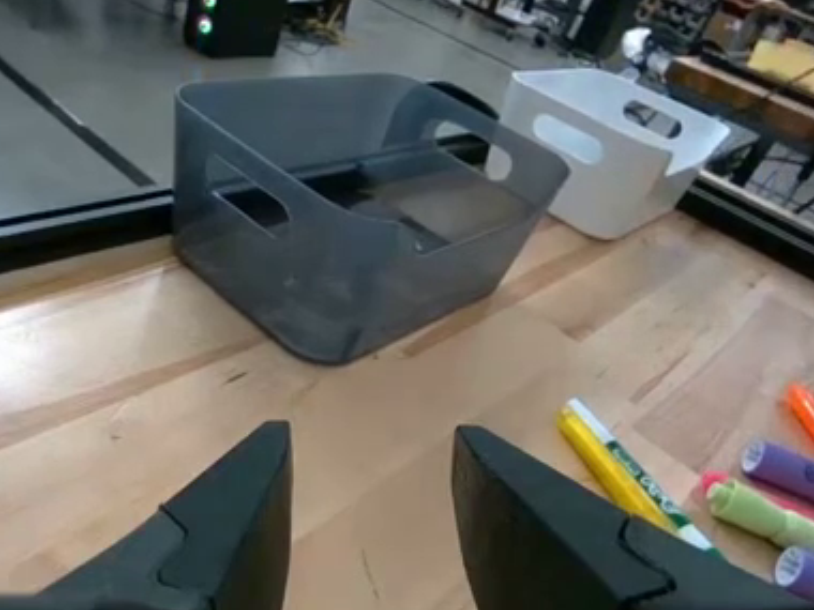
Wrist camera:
To help someone find the yellow highlighter near (605, 471), should I tell them to look right of the lavender marker near (776, 465) in the image?
=> No.
A point one quarter of the way from the orange marker near (804, 405) toward the yellow-green marker near (652, 486) lies on which side of the orange marker near (804, 405), right or left?
=> Left.
Trimming the picture from its left side, which would disappear sooner: the lavender marker near (776, 465) or the yellow highlighter near (605, 471)?
=> The yellow highlighter.
In standard image coordinates, is the x value of the pink marker near (714, 480) greater than half the image width?
=> Yes.
If one sentence says the orange marker near (804, 405) is not left of centre and another says the orange marker near (804, 405) is not right of centre, which sentence is wrong, the first or the second?
=> The second.
